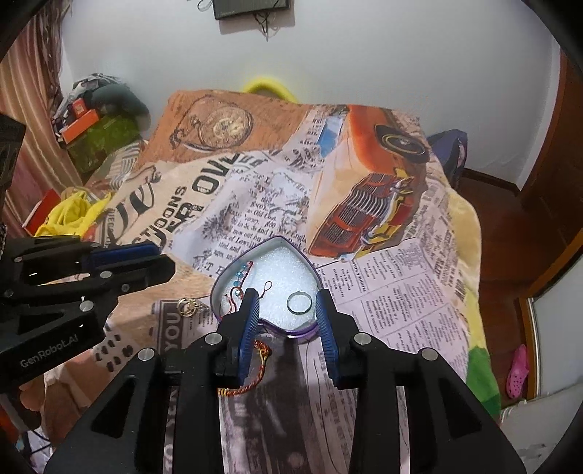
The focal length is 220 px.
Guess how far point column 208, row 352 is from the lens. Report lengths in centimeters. 6.9 centimeters
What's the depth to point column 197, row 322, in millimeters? 205 millimeters
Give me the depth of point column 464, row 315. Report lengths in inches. 6.9 inches
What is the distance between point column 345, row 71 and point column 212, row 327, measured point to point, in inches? 51.2 inches
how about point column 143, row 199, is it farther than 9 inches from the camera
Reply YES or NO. YES
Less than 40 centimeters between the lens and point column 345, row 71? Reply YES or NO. NO
